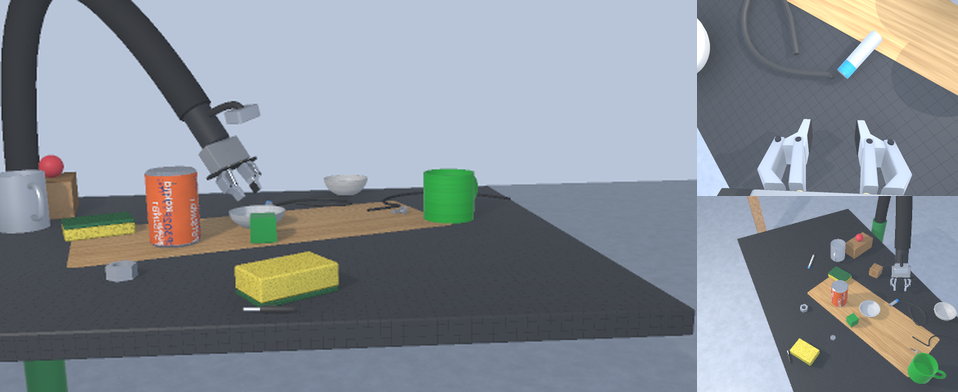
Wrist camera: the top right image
**What's the approach distance from the fingertips to the battery? Tell me briefly.**
4.1 centimetres.

**In image space from the wrist cam, does the gripper go up or down toward the battery? Tell me briefly.**
Up, in the image.

**do i go right to grab the battery?**
yep

